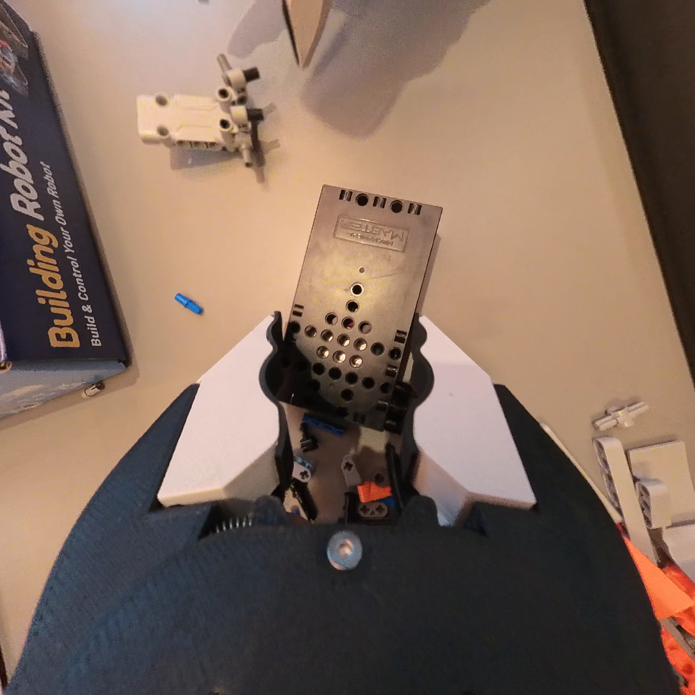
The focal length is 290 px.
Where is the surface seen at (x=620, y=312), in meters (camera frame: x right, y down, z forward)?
(0.133, -0.017, 0.142)

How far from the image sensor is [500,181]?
0.491 feet

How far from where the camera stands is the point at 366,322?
13.2 cm

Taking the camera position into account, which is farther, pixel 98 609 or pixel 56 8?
pixel 56 8

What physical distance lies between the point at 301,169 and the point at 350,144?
30 mm

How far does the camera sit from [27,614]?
183 millimetres

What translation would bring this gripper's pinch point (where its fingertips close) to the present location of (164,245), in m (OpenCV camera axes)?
(-0.109, -0.045, 0.022)

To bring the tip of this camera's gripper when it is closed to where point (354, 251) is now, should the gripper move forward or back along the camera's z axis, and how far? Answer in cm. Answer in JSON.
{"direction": "back", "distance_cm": 1.9}

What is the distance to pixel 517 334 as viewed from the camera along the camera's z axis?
14.8 cm

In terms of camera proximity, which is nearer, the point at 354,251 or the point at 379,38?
the point at 354,251

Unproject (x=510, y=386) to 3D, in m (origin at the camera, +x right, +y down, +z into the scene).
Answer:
(0.083, 0.020, 0.148)

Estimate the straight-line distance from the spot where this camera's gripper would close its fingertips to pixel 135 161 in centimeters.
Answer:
16.2

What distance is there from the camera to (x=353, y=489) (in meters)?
0.158

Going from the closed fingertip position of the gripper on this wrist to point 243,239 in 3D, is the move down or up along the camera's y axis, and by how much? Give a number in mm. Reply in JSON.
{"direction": "up", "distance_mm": 46}

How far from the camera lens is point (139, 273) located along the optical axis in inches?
6.90

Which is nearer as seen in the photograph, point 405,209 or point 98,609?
point 98,609

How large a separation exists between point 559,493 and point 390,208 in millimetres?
119

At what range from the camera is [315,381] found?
0.138 metres

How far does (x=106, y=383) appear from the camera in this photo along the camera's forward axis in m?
0.178

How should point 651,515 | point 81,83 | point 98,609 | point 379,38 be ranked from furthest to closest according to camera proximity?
point 81,83, point 379,38, point 651,515, point 98,609

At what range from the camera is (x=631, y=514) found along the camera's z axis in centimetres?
13.3

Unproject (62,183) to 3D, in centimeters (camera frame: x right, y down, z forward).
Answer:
(-16.4, -9.4, 16.8)

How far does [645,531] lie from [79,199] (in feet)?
1.135

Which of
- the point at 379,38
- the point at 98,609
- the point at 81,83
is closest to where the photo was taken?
the point at 98,609

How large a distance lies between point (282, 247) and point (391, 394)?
101 millimetres

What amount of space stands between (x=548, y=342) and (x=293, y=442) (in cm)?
14.3

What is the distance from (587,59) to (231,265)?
0.689ft
